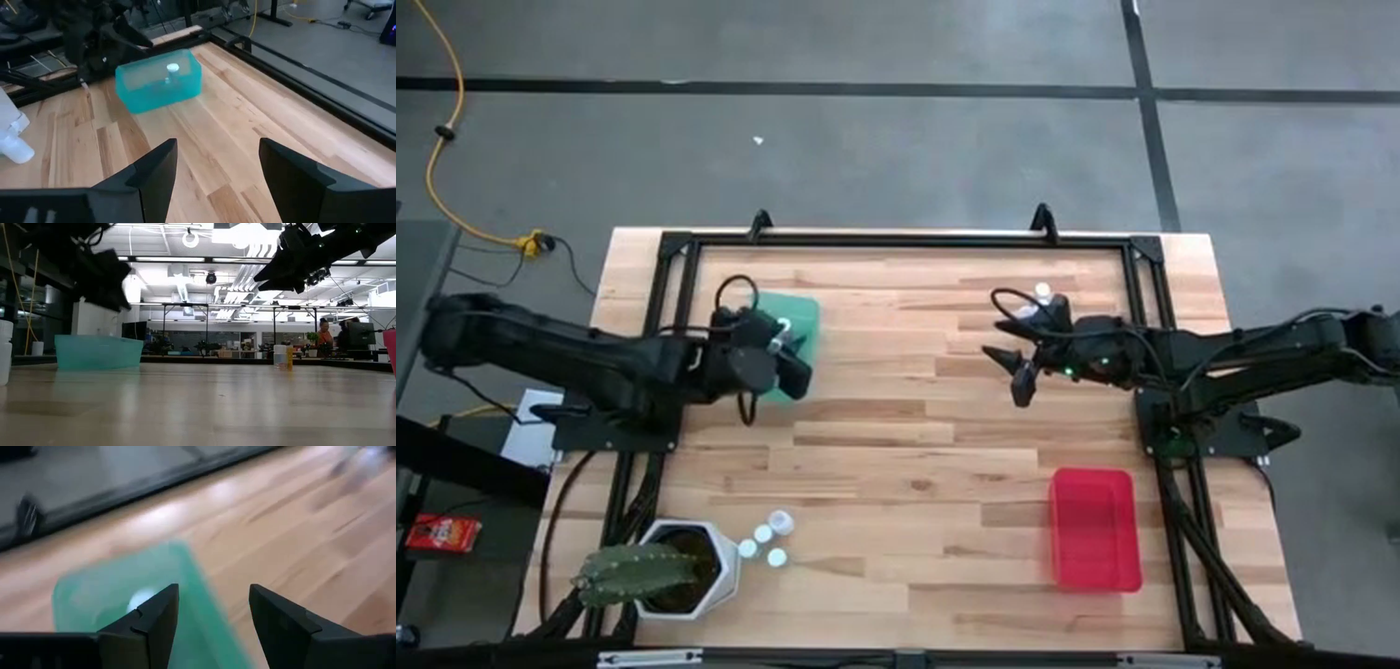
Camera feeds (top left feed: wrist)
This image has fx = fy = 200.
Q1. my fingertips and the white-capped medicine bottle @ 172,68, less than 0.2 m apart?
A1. nope

